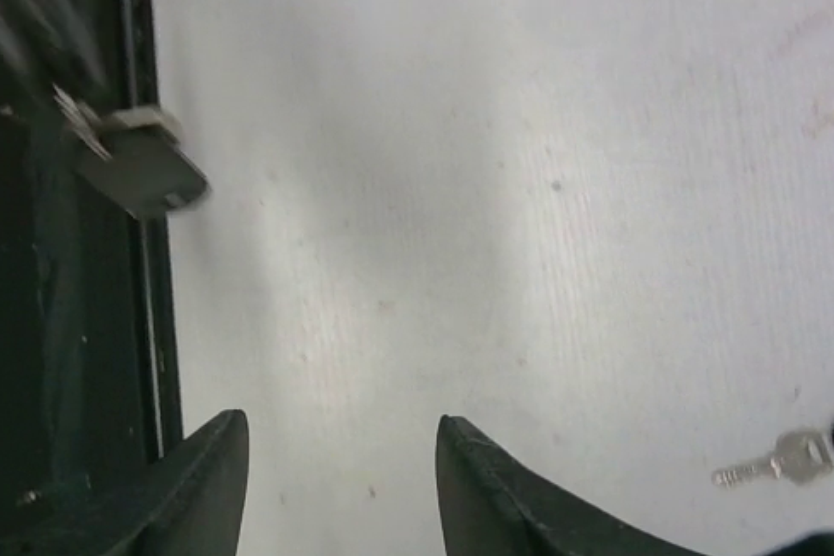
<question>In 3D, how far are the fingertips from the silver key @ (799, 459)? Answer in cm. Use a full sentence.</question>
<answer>The separation between the fingertips and the silver key @ (799, 459) measures 27.8 cm.</answer>
